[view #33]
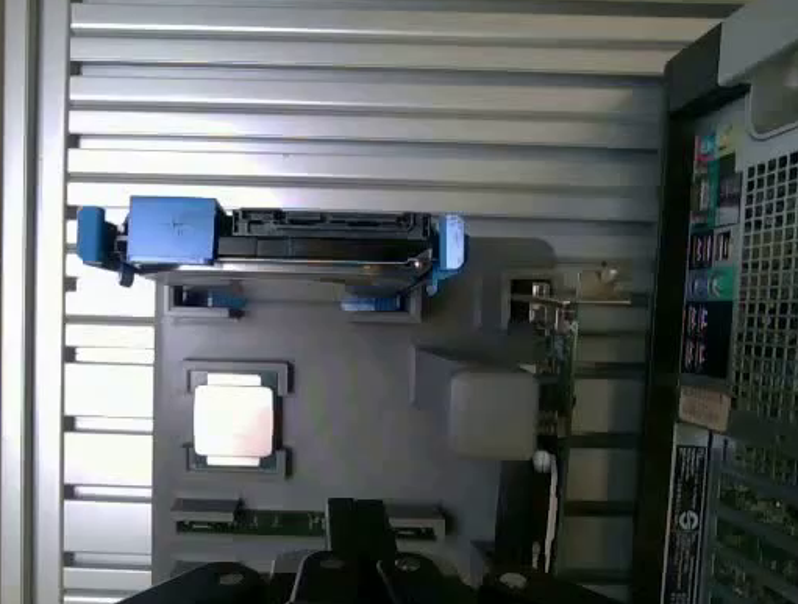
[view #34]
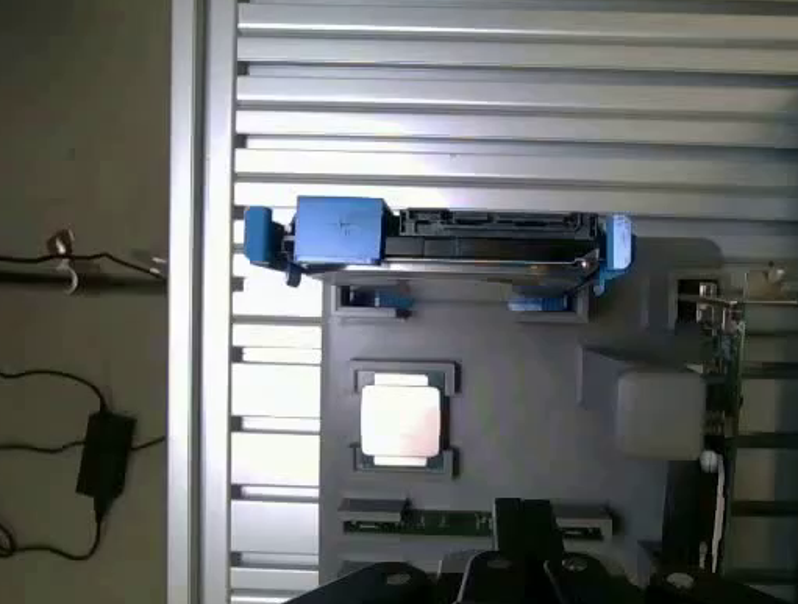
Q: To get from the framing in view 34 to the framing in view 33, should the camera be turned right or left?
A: Right
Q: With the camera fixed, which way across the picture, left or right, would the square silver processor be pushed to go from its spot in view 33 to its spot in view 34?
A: Right
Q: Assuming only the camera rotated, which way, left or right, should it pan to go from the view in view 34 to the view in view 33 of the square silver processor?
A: Right
